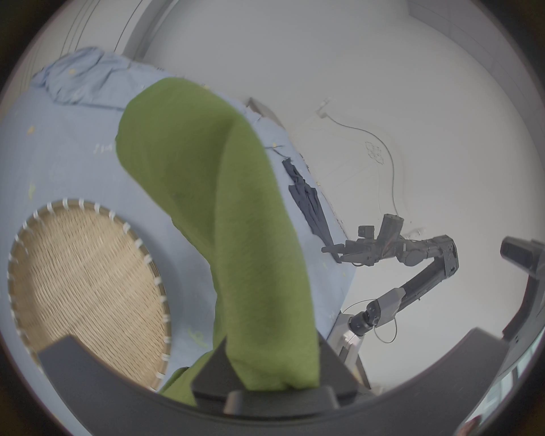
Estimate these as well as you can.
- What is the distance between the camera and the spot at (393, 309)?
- 0.356 m
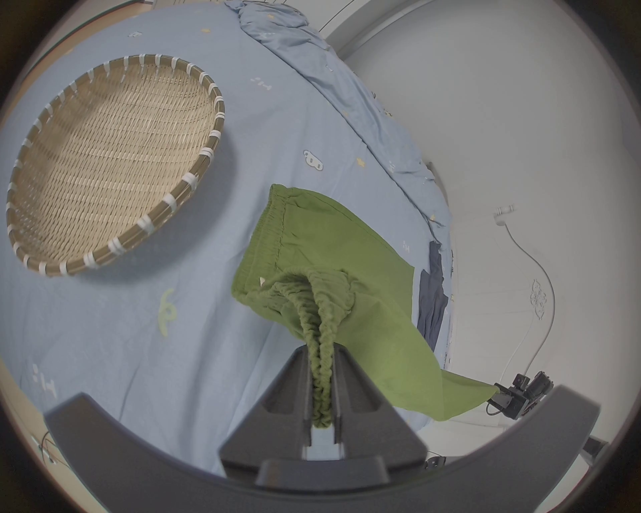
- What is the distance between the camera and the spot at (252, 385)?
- 0.190 m
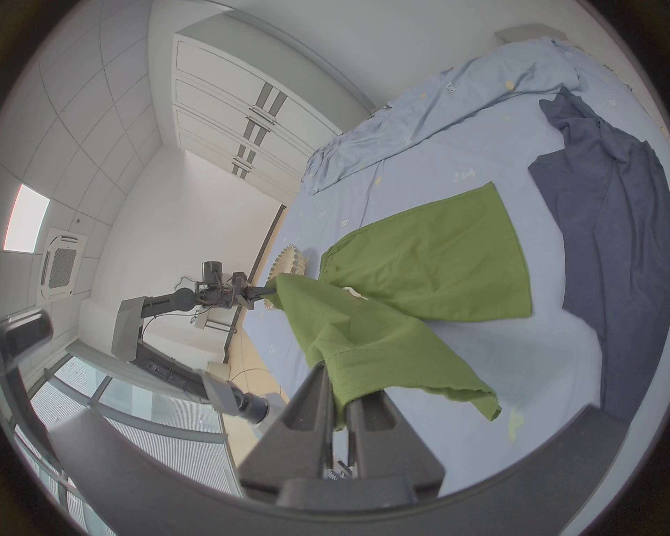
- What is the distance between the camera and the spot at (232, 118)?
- 1.152 m
